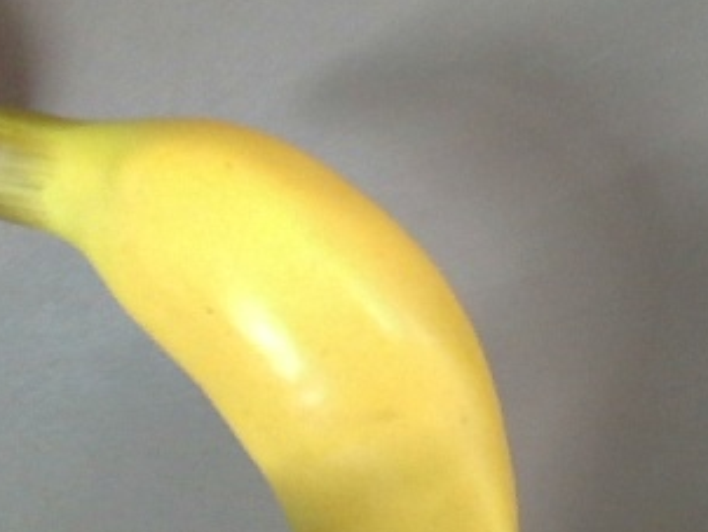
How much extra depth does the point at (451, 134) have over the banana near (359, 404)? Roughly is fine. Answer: Just about 12 centimeters.
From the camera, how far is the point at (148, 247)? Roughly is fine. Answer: It's about 13 centimeters away.
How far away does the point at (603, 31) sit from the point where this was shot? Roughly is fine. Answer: Close to 24 centimeters.
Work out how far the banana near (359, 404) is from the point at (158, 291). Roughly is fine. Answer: Looks like 3 centimeters.
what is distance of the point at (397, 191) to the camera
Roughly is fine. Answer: Looks like 26 centimeters.
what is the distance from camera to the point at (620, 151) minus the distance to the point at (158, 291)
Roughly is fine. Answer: Roughly 11 centimeters farther from the camera.
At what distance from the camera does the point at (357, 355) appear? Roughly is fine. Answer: I'd estimate 13 centimeters.
